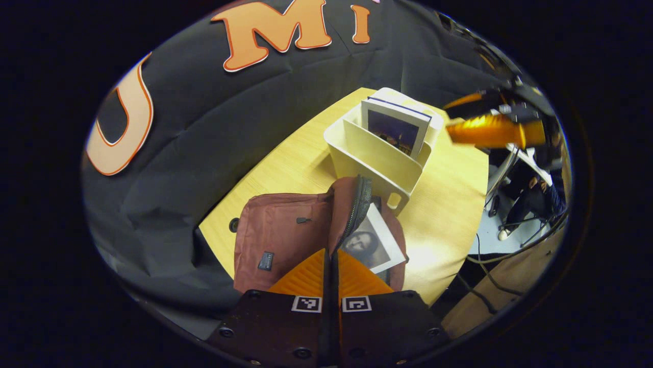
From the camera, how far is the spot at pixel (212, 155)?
The z-distance from the camera to the spot at pixel (212, 155) is 0.353 m.

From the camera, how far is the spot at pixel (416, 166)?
The z-distance from the camera to the spot at pixel (416, 166) is 0.323 m.

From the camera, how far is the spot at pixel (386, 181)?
The z-distance from the camera to the spot at pixel (386, 181) is 0.295 m.

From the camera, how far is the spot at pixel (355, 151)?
The z-distance from the camera to the spot at pixel (355, 151) is 0.441 m.

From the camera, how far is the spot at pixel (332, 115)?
The z-distance from the camera to the spot at pixel (332, 115) is 0.664 m.

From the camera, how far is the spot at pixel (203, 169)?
The z-distance from the camera to the spot at pixel (203, 169) is 0.352 m.

